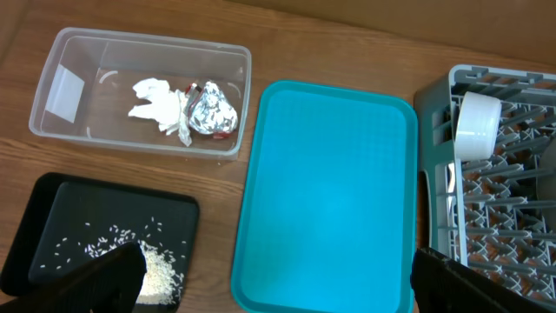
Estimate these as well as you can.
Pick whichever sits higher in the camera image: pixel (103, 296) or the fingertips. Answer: the fingertips
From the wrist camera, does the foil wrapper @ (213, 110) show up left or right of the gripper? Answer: left
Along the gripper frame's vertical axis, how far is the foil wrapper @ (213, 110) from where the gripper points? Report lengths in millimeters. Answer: 70 down
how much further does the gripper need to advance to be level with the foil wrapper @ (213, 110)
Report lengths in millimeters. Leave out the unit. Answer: 404
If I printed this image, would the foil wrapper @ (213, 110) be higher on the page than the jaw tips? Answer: yes
